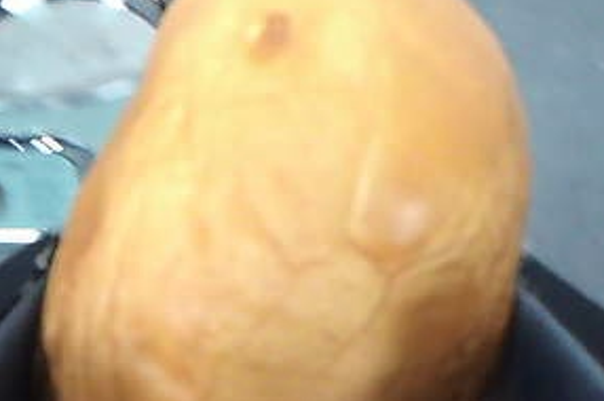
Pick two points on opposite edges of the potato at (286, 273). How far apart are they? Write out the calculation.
Actual size ~ 4.7 cm
Edge pixels: (65, 240), (510, 307)
Size in the image = sqrt((510 - 65)**2 + (307 - 240)**2) = 450 px
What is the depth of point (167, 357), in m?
0.09
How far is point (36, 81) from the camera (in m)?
0.57
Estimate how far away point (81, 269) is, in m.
0.09
